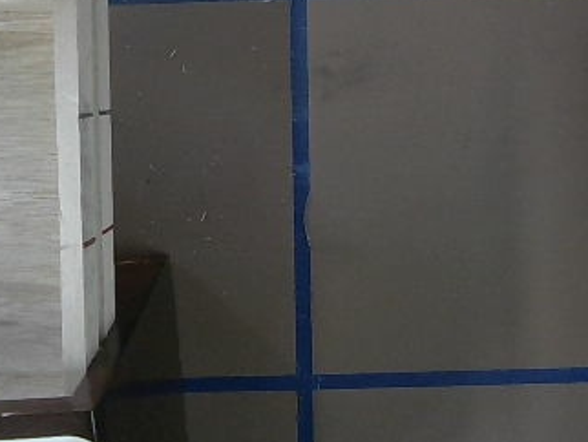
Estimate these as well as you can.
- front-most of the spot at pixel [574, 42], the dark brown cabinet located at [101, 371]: dark brown cabinet located at [101, 371]
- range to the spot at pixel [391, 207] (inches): 20
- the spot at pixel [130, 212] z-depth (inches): 20
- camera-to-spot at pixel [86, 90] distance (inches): 13
